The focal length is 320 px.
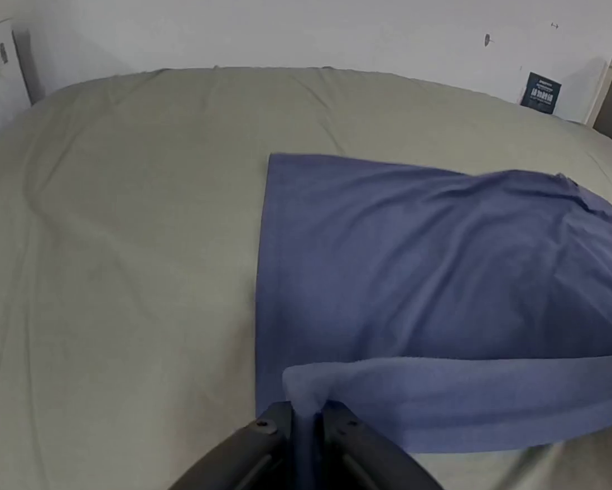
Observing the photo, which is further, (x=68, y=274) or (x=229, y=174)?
(x=229, y=174)

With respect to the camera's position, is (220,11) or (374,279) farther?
(220,11)

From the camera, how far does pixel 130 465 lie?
0.153 m

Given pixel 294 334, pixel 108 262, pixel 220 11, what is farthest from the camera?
pixel 220 11

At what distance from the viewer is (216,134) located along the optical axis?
455mm

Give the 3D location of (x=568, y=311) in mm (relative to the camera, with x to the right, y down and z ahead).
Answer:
(276, 64, 253)

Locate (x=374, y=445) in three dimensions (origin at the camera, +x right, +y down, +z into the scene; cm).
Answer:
(1.9, 5.5, 7.4)

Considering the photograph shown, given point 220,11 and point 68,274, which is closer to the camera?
point 68,274

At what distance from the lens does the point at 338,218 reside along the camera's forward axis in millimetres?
321

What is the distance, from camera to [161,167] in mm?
384

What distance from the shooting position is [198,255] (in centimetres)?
28.2

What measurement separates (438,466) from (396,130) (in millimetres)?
490

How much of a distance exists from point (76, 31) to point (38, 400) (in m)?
1.173

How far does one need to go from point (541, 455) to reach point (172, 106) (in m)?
0.724

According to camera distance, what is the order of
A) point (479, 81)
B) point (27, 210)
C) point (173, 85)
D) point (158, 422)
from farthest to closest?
point (479, 81), point (173, 85), point (27, 210), point (158, 422)

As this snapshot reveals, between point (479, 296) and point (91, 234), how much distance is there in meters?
0.401

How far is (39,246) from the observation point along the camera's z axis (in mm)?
275

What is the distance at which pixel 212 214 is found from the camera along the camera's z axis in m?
0.324

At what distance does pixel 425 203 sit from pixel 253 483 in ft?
1.125

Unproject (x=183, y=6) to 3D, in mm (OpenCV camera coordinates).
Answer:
(-367, -737, 752)

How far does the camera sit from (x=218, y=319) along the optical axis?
0.238m

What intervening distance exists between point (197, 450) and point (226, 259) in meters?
0.163

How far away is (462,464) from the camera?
6.57 inches
